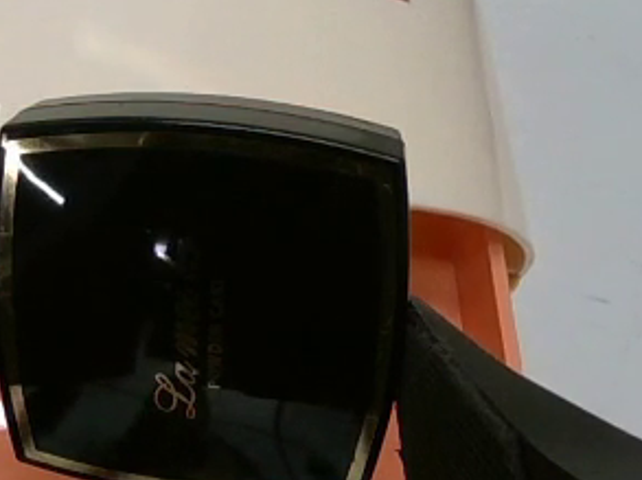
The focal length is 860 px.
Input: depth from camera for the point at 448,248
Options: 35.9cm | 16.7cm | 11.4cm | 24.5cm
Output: 24.5cm
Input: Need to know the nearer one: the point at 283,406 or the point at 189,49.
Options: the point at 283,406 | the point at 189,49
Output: the point at 283,406
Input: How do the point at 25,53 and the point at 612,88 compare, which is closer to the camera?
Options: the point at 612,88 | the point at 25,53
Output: the point at 25,53
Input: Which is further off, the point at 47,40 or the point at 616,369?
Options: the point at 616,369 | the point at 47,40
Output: the point at 616,369
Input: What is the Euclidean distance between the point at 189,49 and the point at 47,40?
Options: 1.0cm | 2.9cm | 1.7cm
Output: 2.9cm
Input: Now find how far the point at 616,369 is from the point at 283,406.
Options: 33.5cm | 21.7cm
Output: 33.5cm
